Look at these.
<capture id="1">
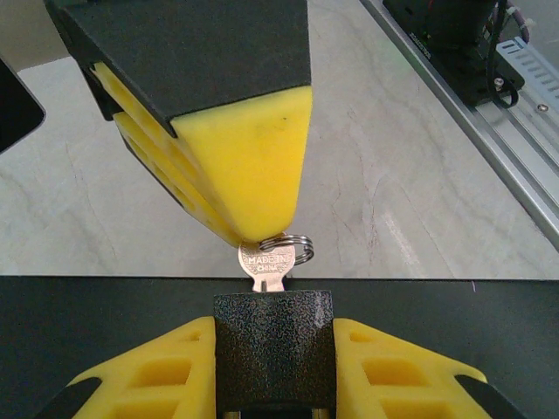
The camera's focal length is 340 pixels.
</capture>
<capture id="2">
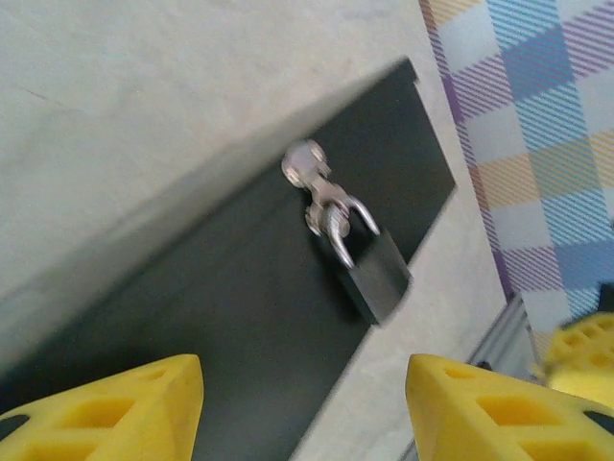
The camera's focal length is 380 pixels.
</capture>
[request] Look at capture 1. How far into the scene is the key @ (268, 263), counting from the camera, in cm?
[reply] 9.9 centimetres
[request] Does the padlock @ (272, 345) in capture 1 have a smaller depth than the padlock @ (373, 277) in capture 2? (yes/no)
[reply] yes
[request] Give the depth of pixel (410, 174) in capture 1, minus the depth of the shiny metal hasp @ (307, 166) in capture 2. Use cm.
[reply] 18.6 centimetres
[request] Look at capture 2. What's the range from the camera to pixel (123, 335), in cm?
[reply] 9.7 centimetres
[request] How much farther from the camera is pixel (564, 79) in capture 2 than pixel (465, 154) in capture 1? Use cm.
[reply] 25.0 centimetres
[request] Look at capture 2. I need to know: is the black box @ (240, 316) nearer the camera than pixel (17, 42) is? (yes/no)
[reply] yes
